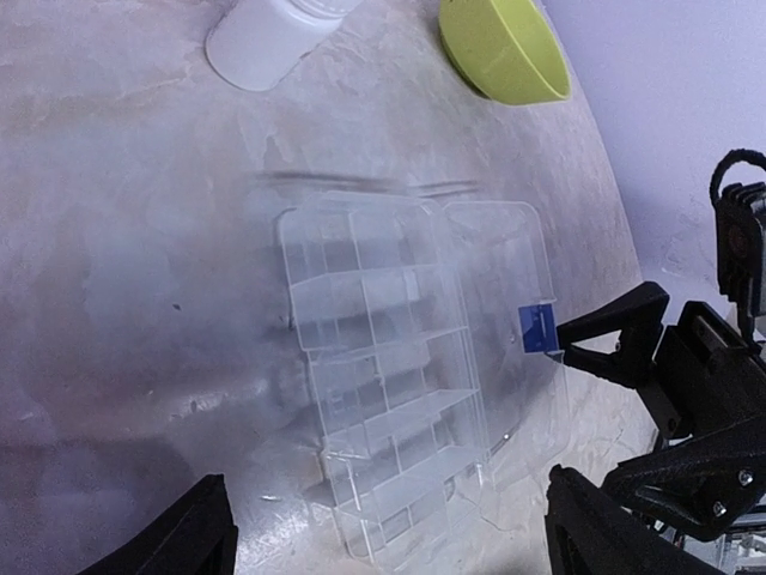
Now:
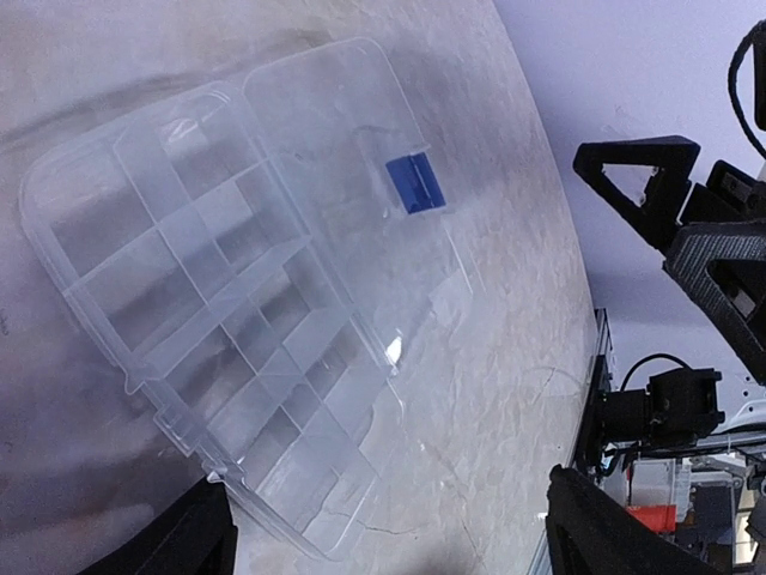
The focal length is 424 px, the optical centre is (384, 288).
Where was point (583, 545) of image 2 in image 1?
on the gripper
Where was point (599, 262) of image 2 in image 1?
hidden
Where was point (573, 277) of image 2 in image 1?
hidden
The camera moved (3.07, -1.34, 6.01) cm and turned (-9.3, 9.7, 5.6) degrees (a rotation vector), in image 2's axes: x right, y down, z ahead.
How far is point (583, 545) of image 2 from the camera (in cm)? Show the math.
In image 1: it moves with the camera, so can't triangulate
Depth by eye ≈ 7.2 cm
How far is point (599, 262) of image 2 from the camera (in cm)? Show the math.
In image 1: hidden, so can't triangulate
Depth by eye ≈ 58.9 cm
